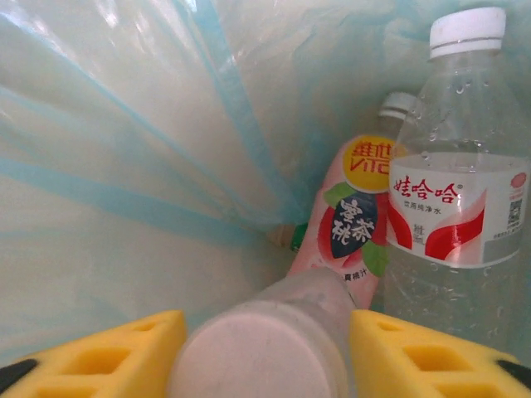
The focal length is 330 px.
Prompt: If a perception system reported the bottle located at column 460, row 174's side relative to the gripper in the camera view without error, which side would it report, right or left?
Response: Right.

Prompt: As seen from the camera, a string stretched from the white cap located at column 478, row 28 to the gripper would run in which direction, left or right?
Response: Left.

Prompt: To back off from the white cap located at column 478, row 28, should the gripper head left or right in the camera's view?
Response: Left.

